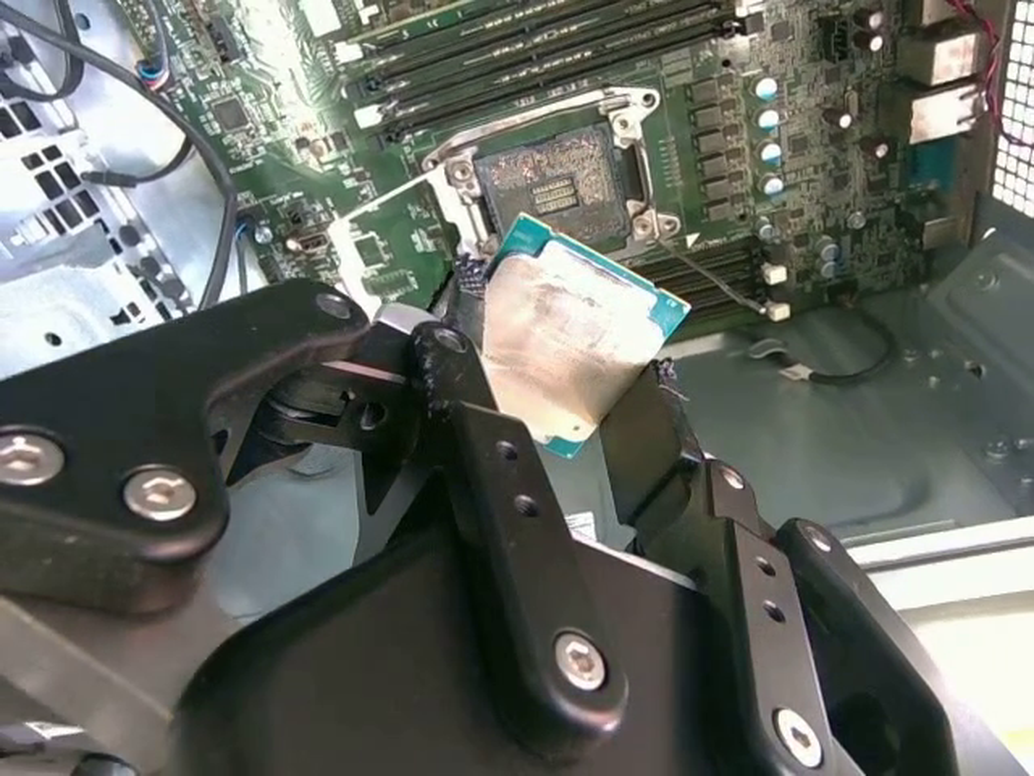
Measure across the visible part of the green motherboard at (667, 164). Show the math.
Actual span ≈ 29.5 cm
Edges: (230, 164), (912, 164)
Span in pixels = 912 - 230 = 682 px
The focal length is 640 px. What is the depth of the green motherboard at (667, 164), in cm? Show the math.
Distance = focal length * actual span / span in pixels = 640 * 29.5 / 682 = 27.7 cm
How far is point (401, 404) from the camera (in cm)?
10.8
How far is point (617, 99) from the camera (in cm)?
25.9
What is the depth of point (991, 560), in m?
0.19
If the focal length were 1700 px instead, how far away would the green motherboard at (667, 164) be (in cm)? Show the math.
Distance = focal length * actual span / span in pixels = 1700 * 29.5 / 682 = 73.5 cm
